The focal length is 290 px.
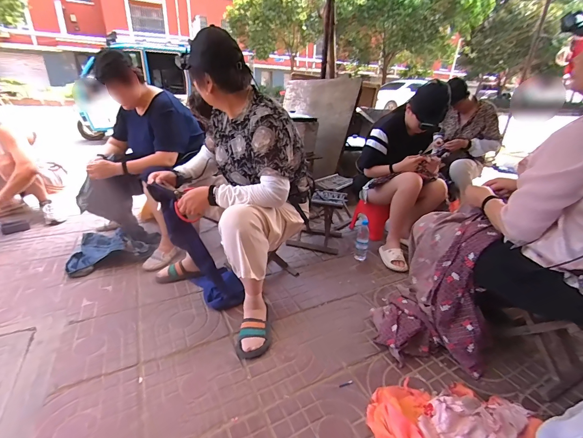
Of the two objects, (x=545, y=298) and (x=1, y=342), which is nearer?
(x=545, y=298)

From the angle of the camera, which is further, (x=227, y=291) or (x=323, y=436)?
(x=227, y=291)

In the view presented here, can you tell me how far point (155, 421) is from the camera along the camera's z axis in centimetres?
82.4

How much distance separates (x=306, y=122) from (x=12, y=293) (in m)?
1.820

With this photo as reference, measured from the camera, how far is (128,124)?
157.5cm

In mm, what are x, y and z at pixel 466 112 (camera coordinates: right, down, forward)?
(1161, -703, 1939)

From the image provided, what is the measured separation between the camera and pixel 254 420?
840 millimetres

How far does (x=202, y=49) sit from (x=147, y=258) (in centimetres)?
109.8

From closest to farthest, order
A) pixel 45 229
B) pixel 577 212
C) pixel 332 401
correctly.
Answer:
pixel 577 212 < pixel 332 401 < pixel 45 229

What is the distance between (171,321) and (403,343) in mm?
905

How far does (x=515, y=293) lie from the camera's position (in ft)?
3.026

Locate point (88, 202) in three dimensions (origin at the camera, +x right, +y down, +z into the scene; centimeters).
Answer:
(-100.6, -7.9, 144.9)

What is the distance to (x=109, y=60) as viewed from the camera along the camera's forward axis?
1.345 meters

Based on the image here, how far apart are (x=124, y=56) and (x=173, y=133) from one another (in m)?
0.381

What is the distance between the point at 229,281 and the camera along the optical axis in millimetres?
1391

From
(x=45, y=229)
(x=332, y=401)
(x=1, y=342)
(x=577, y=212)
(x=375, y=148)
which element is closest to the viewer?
(x=577, y=212)

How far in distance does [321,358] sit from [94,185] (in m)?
1.320

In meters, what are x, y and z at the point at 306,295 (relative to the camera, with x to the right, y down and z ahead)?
(0.068, 0.361, 1.373)

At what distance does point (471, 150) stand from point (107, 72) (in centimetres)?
224.4

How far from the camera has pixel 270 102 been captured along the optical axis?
3.318 feet

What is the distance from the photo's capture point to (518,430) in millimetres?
747

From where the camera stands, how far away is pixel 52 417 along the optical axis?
2.694 feet
